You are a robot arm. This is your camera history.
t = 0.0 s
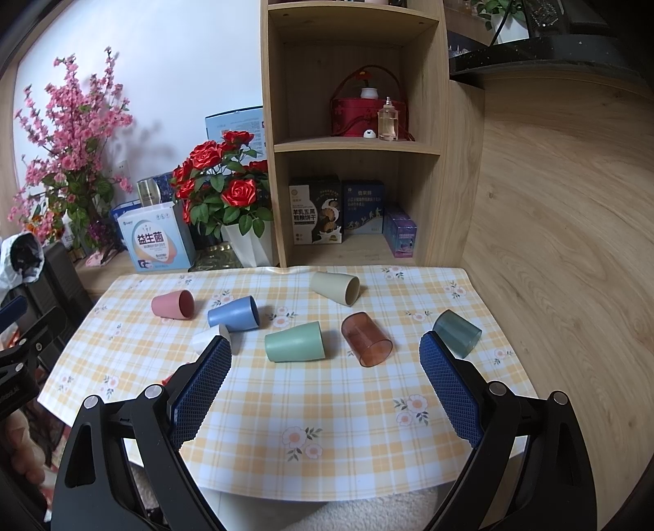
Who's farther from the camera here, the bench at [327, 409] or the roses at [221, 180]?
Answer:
the roses
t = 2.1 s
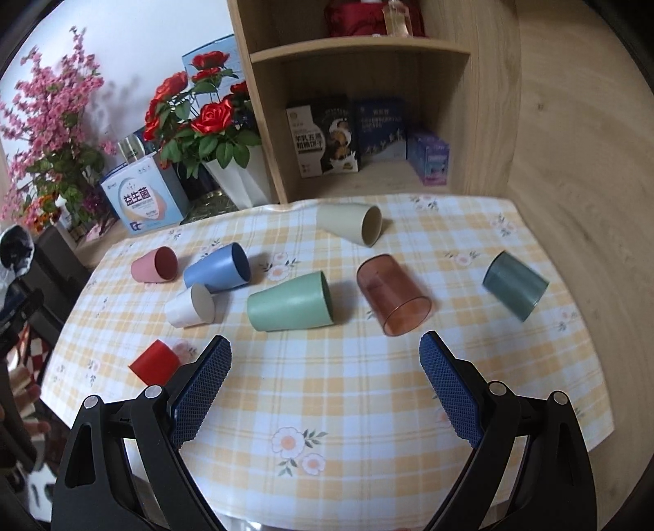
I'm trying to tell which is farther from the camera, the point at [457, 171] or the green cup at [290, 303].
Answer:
the point at [457, 171]
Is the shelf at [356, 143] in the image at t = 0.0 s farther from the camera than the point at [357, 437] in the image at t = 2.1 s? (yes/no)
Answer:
yes
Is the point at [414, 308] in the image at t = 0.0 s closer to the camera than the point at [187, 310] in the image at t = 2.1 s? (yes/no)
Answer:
no
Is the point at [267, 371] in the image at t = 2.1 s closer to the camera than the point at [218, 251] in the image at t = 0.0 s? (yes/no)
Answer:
yes
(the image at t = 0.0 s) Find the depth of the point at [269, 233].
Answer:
68.0 cm
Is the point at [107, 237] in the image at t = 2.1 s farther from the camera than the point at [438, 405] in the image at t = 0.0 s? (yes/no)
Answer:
yes
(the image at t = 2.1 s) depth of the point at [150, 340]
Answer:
35.7 cm
